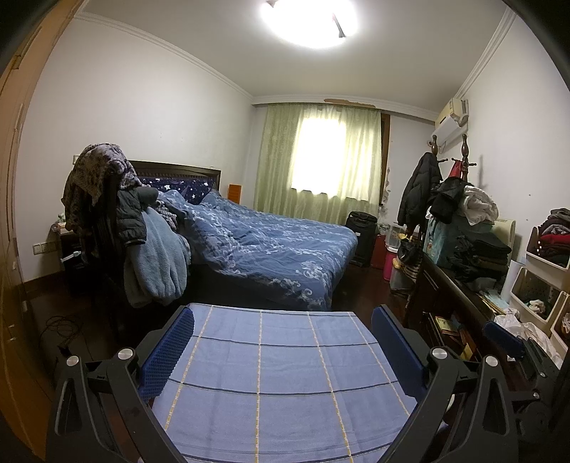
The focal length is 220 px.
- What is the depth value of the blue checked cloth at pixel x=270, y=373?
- Maybe 43 cm.
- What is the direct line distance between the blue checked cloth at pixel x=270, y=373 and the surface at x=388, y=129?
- Best guess: 361 cm.
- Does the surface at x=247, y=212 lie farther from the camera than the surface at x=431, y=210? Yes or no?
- Yes
